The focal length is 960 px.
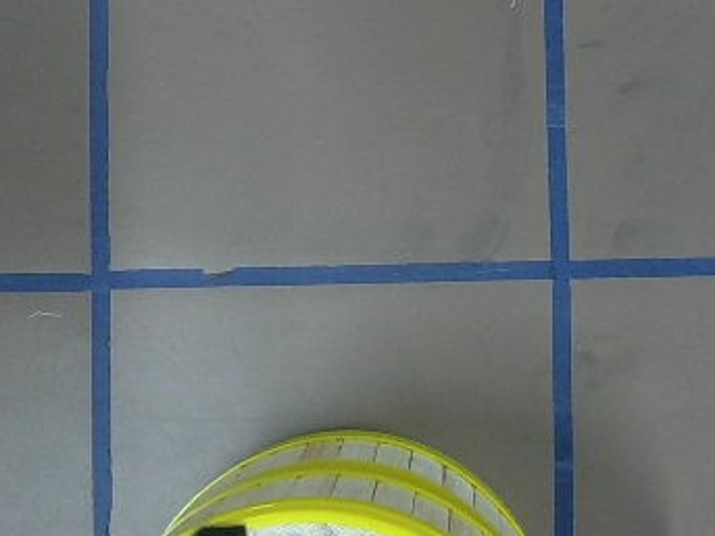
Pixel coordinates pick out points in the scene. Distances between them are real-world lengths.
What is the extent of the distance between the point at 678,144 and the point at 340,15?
19.4cm

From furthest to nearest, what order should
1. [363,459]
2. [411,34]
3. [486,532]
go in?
[411,34], [363,459], [486,532]

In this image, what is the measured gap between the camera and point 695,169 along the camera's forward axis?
497 millimetres

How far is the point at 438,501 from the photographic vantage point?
445 millimetres

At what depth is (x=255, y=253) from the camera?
1.724ft

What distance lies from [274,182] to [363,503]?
0.184 metres

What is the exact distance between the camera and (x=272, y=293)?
1.726 ft

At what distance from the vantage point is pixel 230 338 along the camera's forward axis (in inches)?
20.88

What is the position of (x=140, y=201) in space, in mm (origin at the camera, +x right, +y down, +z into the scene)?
(-115, -36, 530)

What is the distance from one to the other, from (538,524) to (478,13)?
27.5 cm

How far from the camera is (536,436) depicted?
0.517m

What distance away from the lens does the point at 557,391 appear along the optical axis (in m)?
0.514

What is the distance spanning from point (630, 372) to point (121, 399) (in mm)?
271

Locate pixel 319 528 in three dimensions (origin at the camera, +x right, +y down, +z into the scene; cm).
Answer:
(-1.5, 11.3, 43.7)

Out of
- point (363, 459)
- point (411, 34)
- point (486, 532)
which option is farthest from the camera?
point (411, 34)

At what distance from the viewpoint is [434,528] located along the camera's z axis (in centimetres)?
41.3

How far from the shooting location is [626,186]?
50.2cm

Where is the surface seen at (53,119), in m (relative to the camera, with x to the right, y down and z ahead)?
(-0.161, -0.080, 0.532)

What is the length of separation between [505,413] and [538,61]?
18.9 cm

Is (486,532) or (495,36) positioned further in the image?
(495,36)

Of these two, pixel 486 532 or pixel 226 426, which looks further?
pixel 226 426

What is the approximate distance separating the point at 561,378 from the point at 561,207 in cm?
9.1

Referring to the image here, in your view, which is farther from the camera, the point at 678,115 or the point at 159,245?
the point at 159,245
